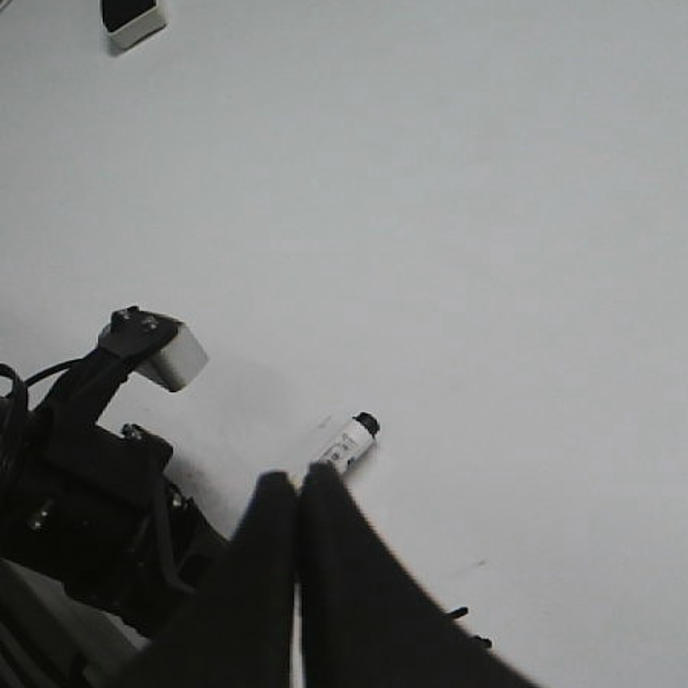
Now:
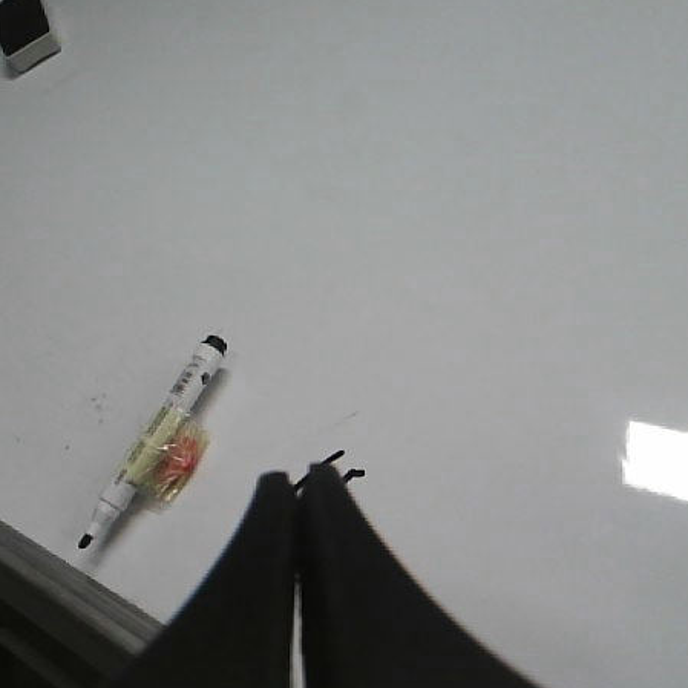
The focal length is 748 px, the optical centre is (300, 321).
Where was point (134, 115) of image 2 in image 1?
[242, 120]
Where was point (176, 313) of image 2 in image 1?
[282, 383]
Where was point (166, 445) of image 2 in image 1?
hidden
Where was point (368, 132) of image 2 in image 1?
[515, 180]
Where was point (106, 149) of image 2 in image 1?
[211, 159]
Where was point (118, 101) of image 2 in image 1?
[226, 100]
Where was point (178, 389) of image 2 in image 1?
hidden
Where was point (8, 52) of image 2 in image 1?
[112, 28]
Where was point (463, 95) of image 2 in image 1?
[639, 146]
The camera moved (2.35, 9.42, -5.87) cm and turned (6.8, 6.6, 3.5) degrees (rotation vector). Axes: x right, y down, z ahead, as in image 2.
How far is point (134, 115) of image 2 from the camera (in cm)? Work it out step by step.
Same point in image 1: (242, 120)
Lens distortion: small
With the camera's turn undone = (242, 120) rotated by (-6.8, -6.6, -3.5) degrees = (147, 217)
Shift in y = 217 − 115 = 102 px
Pixels from centre = 217 − 321 = -104 px
Depth = (focal length × move down − pixels from centre × move ahead) ÷ shift = (748 × 9.42 − (-104) × (-5.87)) ÷ 102 = (7046.16 − 610.48) ÷ 102 = 6435.68 ÷ 102 = 63.1 cm
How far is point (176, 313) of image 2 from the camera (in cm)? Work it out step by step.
Same point in image 1: (282, 383)
Lens distortion: small
With the camera's turn undone = (282, 383) rotated by (-6.8, -6.6, -3.5) degrees = (201, 478)
Shift in y = 478 − 313 = 165 px
Pixels from centre = 478 − 321 = 157 px
Depth = (focal length × move down − pixels from centre × move ahead) ÷ shift = (748 × 9.42 − 157 × (-5.87)) ÷ 165 = (7046.16 − (-921.59)) ÷ 165 = 7967.75 ÷ 165 = 48.3 cm
